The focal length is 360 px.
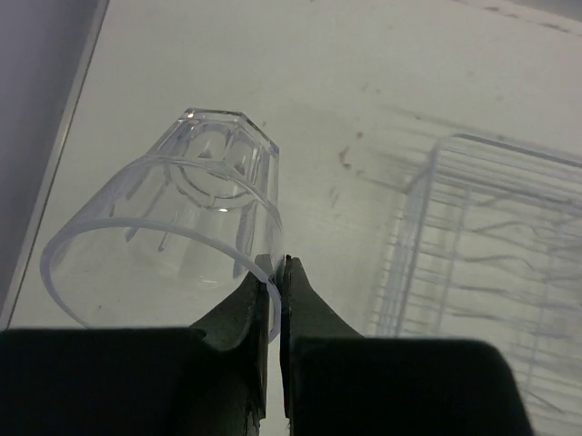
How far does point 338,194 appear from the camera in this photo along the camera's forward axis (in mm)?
394

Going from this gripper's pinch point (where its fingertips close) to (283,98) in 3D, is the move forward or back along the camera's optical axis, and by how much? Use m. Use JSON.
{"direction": "forward", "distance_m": 0.245}

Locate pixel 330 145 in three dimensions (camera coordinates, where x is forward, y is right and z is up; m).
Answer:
(0.394, 0.038, 0.083)

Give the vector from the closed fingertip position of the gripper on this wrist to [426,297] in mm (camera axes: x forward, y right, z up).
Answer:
(247, 153, -62)

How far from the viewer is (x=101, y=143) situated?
0.38 metres

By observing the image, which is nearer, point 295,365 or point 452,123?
point 295,365

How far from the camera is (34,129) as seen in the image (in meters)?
0.38

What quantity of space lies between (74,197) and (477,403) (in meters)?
0.44

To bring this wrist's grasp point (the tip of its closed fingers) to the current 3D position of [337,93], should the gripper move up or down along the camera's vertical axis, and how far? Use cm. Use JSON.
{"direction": "up", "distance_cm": 16.7}

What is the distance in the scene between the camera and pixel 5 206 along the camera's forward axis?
0.37m

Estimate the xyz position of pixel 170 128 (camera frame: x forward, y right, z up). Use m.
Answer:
(0.378, -0.135, 0.099)

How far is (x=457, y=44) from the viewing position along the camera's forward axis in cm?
40.2

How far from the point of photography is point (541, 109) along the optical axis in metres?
0.41

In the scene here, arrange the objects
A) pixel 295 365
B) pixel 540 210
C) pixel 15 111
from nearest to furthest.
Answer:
pixel 295 365
pixel 15 111
pixel 540 210

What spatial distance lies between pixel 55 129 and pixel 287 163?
0.26 m

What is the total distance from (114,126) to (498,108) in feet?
1.42

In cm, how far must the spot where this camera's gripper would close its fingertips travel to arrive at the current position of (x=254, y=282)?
3.8

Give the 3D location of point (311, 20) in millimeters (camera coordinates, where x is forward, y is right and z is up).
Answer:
(396, 17, 226)

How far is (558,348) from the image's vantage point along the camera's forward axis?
1.315 feet

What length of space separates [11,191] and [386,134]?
0.41 metres

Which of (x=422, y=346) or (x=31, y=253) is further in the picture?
(x=31, y=253)

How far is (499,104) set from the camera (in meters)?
0.40

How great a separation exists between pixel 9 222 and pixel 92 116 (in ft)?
0.47

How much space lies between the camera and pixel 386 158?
0.40m

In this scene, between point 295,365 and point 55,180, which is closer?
point 295,365

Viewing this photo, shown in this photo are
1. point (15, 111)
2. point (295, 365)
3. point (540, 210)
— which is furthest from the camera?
point (540, 210)

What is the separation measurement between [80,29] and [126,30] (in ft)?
0.18
